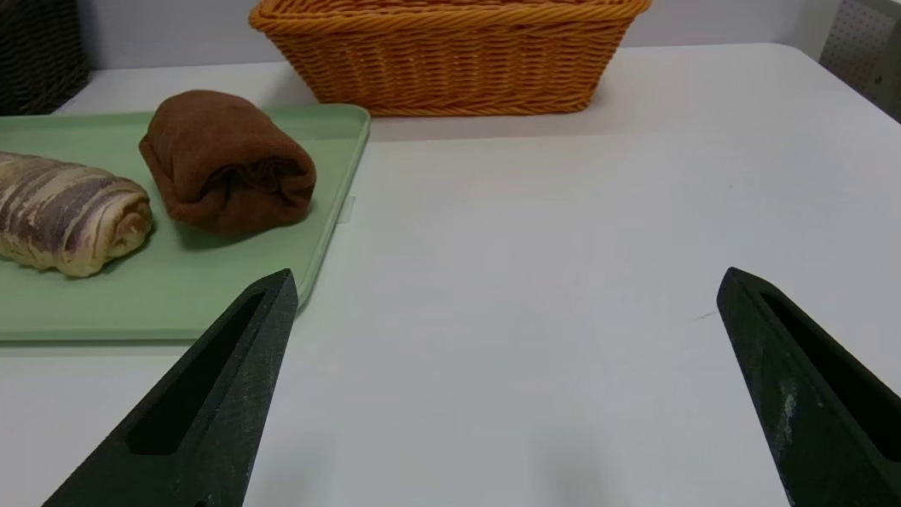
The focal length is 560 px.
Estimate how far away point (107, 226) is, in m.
0.300
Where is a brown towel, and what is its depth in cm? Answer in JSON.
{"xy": [232, 169], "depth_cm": 30.7}
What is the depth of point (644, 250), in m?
0.310
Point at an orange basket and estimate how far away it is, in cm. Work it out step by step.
Location: (395, 56)
Edges: (286, 57), (610, 57)
Size in pixels = 610 − 286 = 324 px
Physical size ≈ 24.3 cm
Distance = focal length × physical size ÷ size in pixels = 560 × 24.3 ÷ 324 = 42.0 cm
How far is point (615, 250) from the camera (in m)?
0.311
